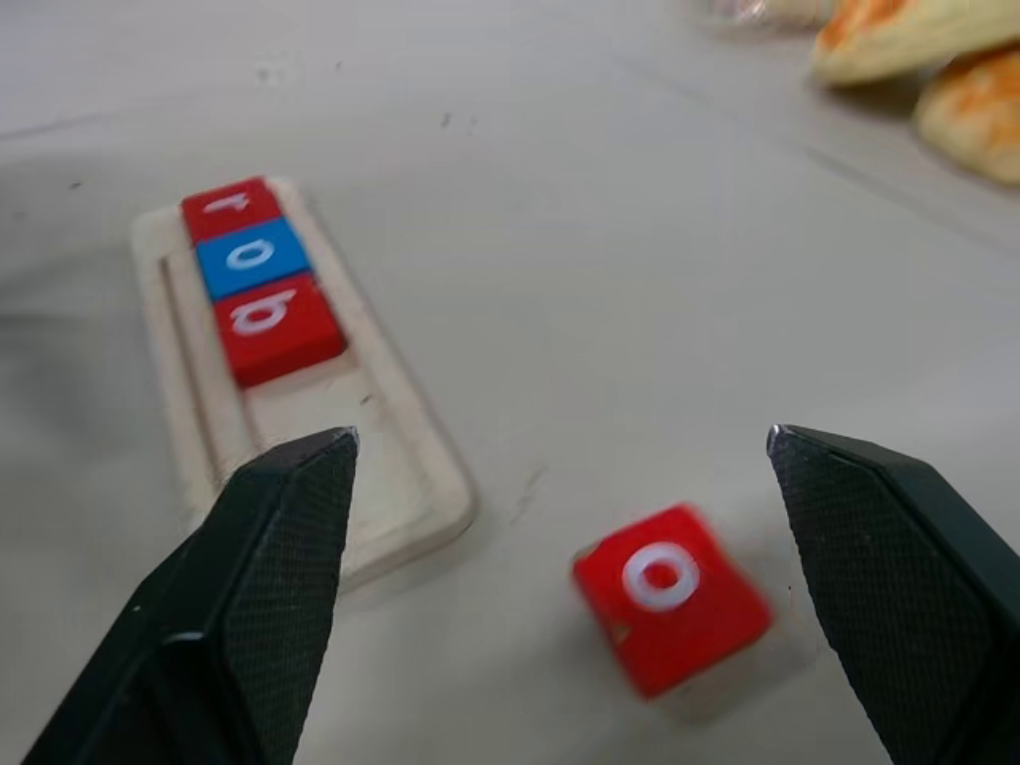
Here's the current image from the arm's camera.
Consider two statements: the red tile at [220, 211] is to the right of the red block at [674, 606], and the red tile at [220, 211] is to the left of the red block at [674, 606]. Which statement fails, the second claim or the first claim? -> the first claim
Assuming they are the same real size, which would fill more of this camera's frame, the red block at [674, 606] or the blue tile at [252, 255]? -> the red block
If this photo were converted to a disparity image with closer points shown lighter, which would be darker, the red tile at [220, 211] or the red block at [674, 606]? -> the red tile
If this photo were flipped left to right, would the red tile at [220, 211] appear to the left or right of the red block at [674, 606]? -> right
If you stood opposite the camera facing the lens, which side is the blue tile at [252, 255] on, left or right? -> right
